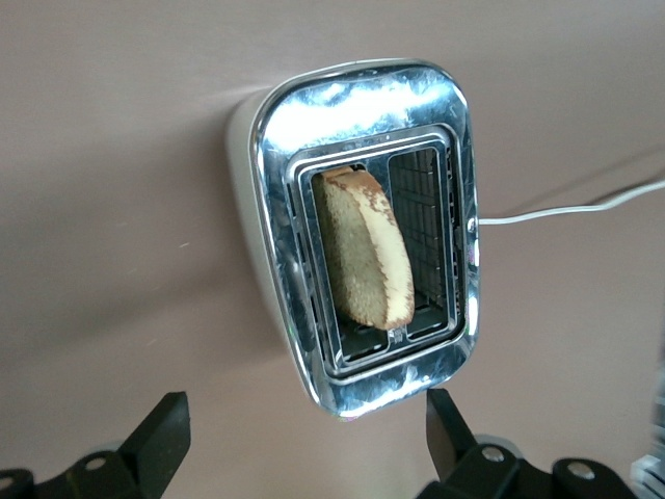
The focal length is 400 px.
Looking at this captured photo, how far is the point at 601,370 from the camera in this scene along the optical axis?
0.710 m

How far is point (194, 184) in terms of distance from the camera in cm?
38.6

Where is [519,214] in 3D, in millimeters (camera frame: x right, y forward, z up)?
(248, 540, 49)

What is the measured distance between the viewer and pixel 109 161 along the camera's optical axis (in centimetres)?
35.6

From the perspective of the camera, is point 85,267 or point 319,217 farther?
point 85,267

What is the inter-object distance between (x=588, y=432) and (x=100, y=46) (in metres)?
0.949

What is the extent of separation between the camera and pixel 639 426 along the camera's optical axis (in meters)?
0.812

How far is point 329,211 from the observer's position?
0.250 m

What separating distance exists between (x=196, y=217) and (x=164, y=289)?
8.0 centimetres

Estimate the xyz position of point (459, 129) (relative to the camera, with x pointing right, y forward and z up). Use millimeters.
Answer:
(82, 263, 80)

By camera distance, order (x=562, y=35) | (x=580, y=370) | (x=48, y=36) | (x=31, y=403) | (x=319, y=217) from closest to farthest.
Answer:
1. (x=319, y=217)
2. (x=48, y=36)
3. (x=31, y=403)
4. (x=562, y=35)
5. (x=580, y=370)

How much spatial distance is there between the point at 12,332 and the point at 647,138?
2.705ft

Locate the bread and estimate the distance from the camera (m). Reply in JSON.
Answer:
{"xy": [363, 255], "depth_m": 0.235}

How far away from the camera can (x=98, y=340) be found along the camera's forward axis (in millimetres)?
396

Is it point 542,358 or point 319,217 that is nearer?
point 319,217

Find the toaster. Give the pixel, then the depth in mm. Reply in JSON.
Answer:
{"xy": [363, 98], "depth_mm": 235}

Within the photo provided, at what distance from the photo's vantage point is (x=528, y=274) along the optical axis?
578mm

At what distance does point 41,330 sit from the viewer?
0.375 m

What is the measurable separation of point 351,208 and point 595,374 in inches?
27.72
